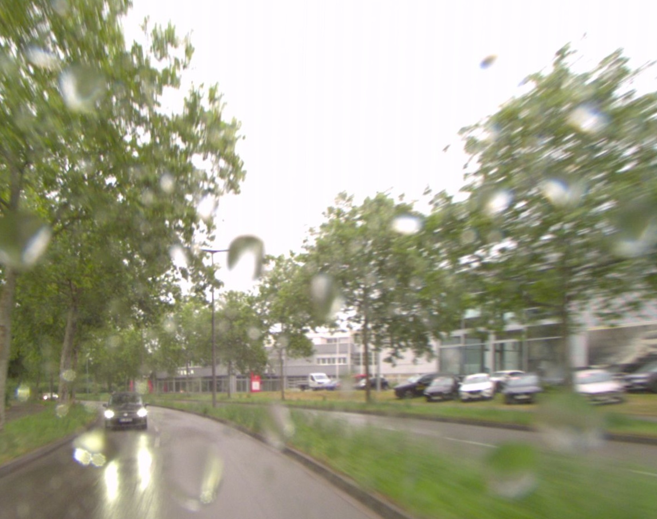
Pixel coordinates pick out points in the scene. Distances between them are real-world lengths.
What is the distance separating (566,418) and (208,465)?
37.2 ft

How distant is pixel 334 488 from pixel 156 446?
28.5 feet

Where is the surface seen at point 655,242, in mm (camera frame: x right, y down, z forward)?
(7474, -138, 15021)

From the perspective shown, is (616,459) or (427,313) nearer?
(616,459)

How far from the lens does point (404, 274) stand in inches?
1233

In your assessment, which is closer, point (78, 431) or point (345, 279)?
point (78, 431)

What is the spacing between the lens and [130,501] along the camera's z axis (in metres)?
6.87

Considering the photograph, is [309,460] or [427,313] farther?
[427,313]

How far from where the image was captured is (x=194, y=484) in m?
8.27

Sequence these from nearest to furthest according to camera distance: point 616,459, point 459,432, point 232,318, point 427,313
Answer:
point 616,459 → point 459,432 → point 427,313 → point 232,318

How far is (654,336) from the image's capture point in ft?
117

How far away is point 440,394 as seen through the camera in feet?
116

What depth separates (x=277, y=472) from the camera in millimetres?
9513

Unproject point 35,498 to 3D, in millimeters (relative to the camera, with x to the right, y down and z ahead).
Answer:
(-4705, 3709, 7062)

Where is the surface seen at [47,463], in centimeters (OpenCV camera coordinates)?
(-677, 472, 1086)

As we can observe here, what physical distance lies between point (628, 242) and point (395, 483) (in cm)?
1101

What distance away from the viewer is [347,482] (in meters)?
7.58

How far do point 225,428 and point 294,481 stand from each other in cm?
1262

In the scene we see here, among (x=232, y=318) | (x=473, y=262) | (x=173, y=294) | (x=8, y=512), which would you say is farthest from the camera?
(x=232, y=318)

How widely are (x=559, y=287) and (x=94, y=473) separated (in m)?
16.8

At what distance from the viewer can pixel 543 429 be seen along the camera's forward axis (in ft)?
54.2

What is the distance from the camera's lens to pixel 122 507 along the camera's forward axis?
6.58m

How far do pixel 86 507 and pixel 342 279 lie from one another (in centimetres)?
2268
